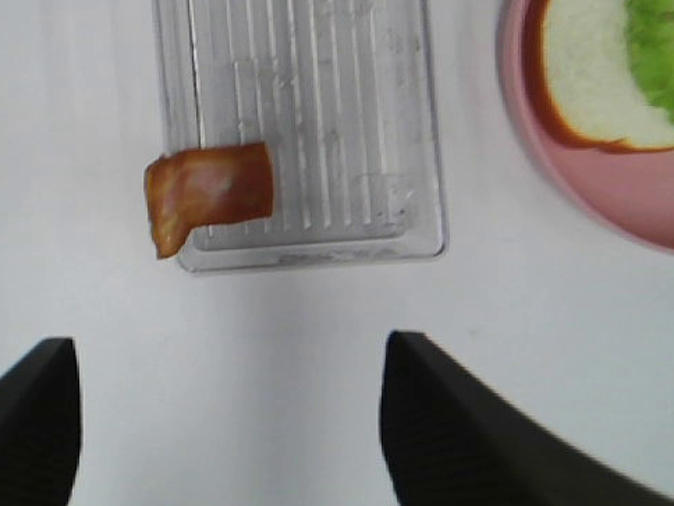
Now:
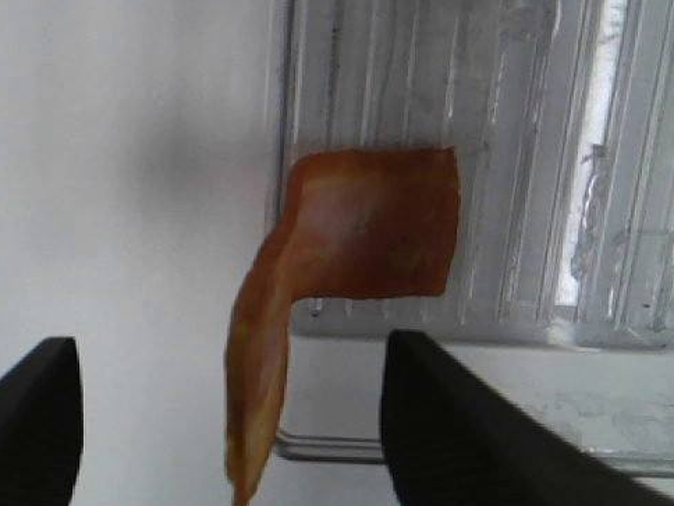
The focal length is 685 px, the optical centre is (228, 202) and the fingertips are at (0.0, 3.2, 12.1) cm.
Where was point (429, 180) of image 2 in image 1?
[255, 158]
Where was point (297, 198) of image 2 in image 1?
[181, 166]
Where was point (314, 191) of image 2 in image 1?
[196, 168]
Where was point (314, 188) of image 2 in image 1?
[195, 167]
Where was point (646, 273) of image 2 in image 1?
[376, 196]
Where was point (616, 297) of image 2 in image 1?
[363, 211]
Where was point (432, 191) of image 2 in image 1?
[257, 163]
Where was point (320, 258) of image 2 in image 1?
[207, 203]
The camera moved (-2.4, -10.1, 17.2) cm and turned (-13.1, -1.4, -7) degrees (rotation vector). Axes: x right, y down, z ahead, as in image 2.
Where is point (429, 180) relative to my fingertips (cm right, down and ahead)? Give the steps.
Same point in image 1: (255, 158)
Lens distortion: small
With the camera's turn undone = (255, 158) rotated by (13.1, 1.4, 7) degrees = (289, 1)
Shift in y = 1 − 180 = -179 px
Pixels from centre = 1 − 202 = -201 px
Depth = (focal length × move down − pixels from centre × move ahead) ÷ shift = (685 × (-10.1) − (-201) × 17.2) ÷ (-179) = (-6918.5 − (-3457.2)) ÷ (-179) = -3461.3 ÷ (-179) = 19.3 cm
Right of the camera = (x − centre x) × depth ÷ focal length = (429 − 228) × 19.3 ÷ 685 = 5.7 cm
Down from the camera = (y − centre y) × depth ÷ focal length = (180 − 202) × 19.3 ÷ 685 = -0.6 cm
From the fingertips = (right, down, depth) − fingertips = (5.7, -0.6, 19.3) − (0.0, 3.2, 12.1) = (5.7, -3.8, 7.2) cm
Between the fingers? no
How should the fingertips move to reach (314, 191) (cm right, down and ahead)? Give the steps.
Same point in image 1: (196, 168)
Lens distortion: small
With the camera's turn undone = (196, 168) rotated by (13.1, 1.4, 7) degrees = (226, 4)
Shift in y = 4 − 191 = -187 px
Pixels from centre = 4 − 202 = -198 px
Depth = (focal length × move down − pixels from centre × move ahead) ÷ shift = (685 × (-10.1) − (-198) × 17.2) ÷ (-187) = (-6918.5 − (-3405.6)) ÷ (-187) = -3512.9 ÷ (-187) = 18.8 cm
Right of the camera = (x − centre x) × depth ÷ focal length = (314 − 228) × 18.8 ÷ 685 = 2.4 cm
Down from the camera = (y − centre y) × depth ÷ focal length = (191 − 202) × 18.8 ÷ 685 = -0.3 cm
From the fingertips = (right, down, depth) − fingertips = (2.4, -0.3, 18.8) − (0.0, 3.2, 12.1) = (2.4, -3.5, 6.7) cm
Between the fingers? no
